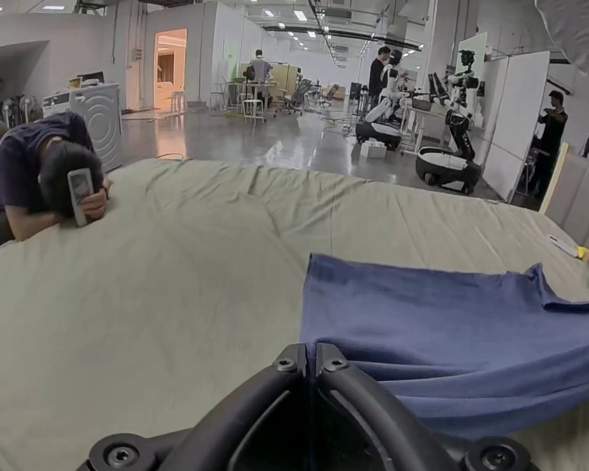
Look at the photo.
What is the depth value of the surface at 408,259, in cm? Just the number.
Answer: 57.4
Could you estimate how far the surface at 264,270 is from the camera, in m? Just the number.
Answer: 0.510
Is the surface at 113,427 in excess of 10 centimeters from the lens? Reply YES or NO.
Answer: YES
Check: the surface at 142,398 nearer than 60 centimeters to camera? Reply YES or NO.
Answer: YES
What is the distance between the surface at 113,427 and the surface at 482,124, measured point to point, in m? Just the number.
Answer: 4.392
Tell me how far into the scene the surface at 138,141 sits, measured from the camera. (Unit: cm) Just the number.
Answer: 360.1
